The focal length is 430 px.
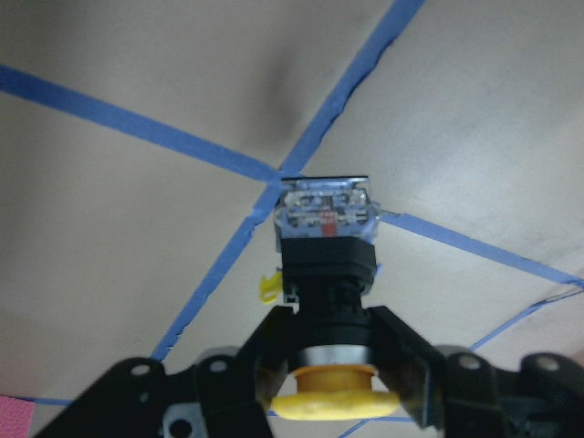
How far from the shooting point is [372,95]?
176 millimetres

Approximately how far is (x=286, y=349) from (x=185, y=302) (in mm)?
135

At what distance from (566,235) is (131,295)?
268 mm

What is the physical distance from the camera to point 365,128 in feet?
0.611

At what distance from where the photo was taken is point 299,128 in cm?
18.0

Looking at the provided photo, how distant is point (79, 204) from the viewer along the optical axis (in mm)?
189

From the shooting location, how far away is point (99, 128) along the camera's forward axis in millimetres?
165

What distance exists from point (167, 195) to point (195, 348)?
5.41 inches

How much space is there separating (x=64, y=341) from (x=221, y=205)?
14.4cm

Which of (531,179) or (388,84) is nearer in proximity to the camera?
(388,84)

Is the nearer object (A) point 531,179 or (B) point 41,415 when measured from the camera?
(A) point 531,179

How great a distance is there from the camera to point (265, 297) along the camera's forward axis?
15.9 centimetres

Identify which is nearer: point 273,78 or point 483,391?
point 483,391

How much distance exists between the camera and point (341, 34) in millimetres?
155

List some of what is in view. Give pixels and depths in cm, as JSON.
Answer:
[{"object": "button", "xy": [326, 275], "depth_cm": 13.7}]

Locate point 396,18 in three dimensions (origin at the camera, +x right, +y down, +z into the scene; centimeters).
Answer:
(3.5, -7.2, 15.5)

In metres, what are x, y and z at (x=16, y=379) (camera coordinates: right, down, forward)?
(-0.185, 0.106, 0.278)

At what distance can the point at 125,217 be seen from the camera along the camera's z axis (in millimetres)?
199
